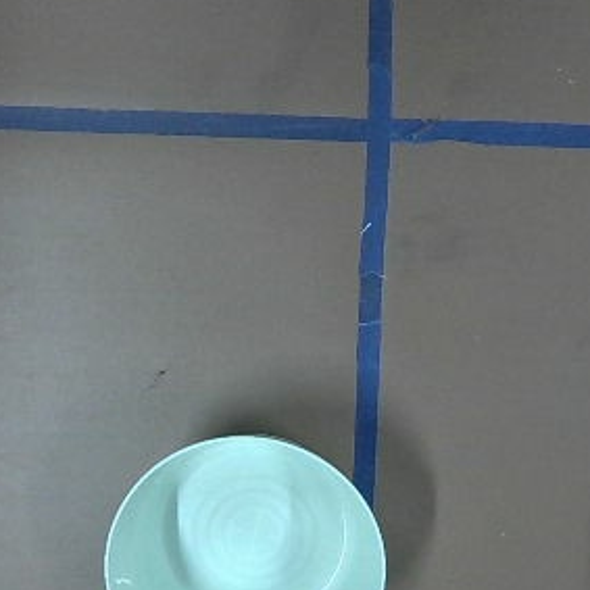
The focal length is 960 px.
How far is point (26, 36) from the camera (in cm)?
40.0
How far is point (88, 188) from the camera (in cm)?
41.3
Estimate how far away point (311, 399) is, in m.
0.435
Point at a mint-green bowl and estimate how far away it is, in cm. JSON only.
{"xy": [244, 561], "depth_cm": 44.9}
